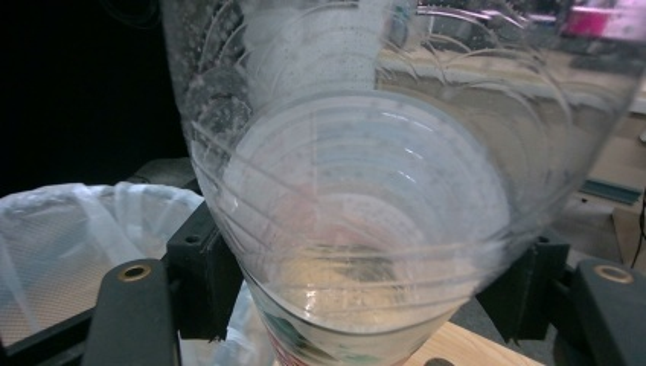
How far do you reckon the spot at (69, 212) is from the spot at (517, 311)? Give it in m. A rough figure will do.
0.32 meters
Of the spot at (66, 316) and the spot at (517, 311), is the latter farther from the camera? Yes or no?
No
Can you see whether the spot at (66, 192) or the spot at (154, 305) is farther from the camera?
The spot at (66, 192)
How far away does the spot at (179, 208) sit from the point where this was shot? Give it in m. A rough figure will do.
0.27 meters
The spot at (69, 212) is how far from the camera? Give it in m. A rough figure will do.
0.27 meters
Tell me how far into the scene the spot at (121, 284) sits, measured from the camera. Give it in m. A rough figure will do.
0.06 meters
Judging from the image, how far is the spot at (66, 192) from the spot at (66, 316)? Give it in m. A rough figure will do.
0.12 meters
